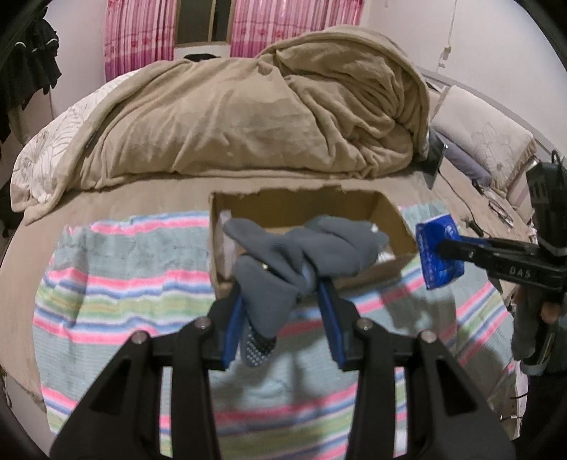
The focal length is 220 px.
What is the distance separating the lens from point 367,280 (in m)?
0.26

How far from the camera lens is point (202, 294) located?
233 millimetres

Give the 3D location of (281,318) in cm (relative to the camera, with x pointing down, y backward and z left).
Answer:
(4.6, -10.6, 0.0)

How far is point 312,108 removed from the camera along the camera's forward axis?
432 millimetres

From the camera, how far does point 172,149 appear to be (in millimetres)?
366

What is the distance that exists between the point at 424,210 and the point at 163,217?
1.679ft

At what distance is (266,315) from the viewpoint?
0.337 ft

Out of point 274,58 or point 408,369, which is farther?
point 274,58

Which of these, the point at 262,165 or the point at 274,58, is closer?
the point at 262,165

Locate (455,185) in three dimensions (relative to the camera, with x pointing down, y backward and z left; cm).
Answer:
(-18.3, -68.6, -73.1)

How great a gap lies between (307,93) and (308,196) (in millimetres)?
303

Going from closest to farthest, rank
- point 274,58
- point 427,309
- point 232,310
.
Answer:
point 232,310, point 427,309, point 274,58

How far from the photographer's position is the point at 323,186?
0.28 metres

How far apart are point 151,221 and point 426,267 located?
1.152 ft

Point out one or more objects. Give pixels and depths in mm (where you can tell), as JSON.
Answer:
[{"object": "heaped tan duvet", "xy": [248, 117], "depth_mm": 388}, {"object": "pillow", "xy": [486, 142]}, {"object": "open cardboard box", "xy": [400, 226], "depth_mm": 281}, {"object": "tissue pack", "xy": [438, 255], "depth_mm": 175}]

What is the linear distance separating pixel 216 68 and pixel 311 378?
2.354ft

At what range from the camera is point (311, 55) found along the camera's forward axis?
39.1 centimetres

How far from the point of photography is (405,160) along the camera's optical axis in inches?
22.33
